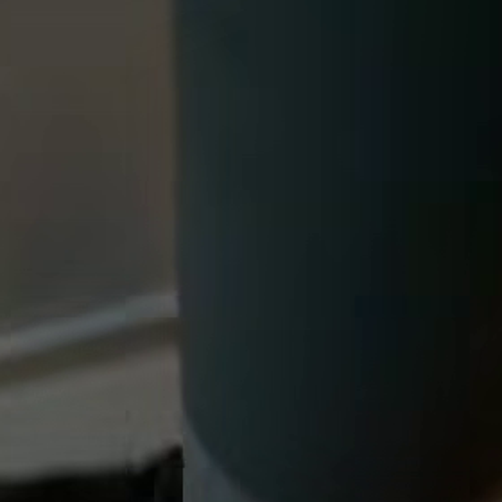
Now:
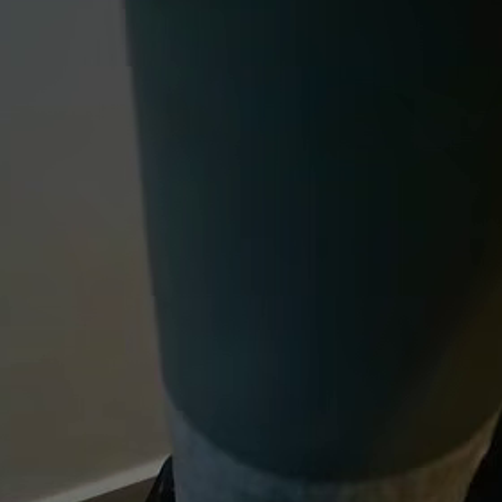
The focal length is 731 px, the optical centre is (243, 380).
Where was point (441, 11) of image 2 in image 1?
on the gripper
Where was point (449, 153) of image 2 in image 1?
on the gripper
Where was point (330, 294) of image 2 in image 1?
moved
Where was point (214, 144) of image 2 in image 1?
on the gripper
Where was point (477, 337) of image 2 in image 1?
on the gripper
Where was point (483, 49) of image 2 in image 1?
on the gripper
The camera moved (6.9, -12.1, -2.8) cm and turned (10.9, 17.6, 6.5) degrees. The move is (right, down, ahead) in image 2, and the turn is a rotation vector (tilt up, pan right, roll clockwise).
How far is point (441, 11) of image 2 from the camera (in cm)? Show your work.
Match in image 1: it moves with the camera, so can't triangulate
Depth by eye ≈ 3.8 cm
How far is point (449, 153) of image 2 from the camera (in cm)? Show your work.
Match in image 1: it moves with the camera, so can't triangulate
Depth by eye ≈ 4.2 cm
